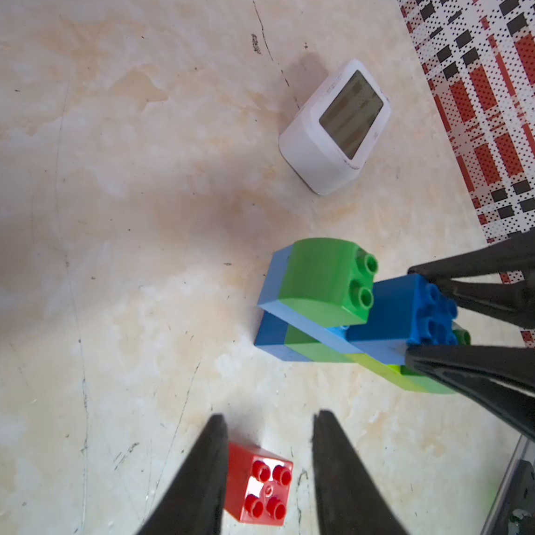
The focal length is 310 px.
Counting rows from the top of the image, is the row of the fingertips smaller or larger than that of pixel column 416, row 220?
larger
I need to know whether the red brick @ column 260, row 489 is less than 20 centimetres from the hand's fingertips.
yep
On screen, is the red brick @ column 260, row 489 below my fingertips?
yep
